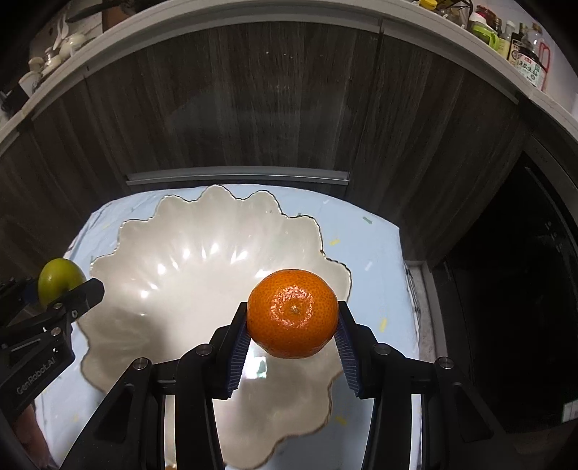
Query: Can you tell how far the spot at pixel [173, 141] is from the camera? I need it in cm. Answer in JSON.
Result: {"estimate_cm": 39.4}
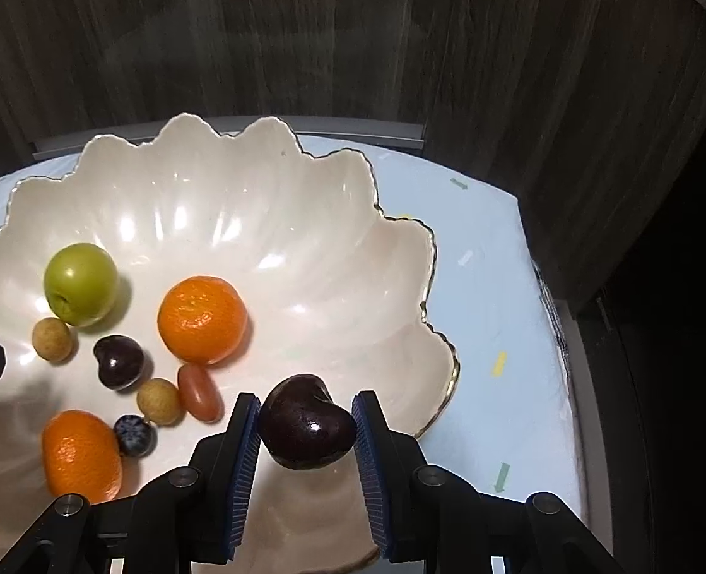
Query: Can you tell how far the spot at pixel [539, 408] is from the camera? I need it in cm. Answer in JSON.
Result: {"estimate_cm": 19.1}
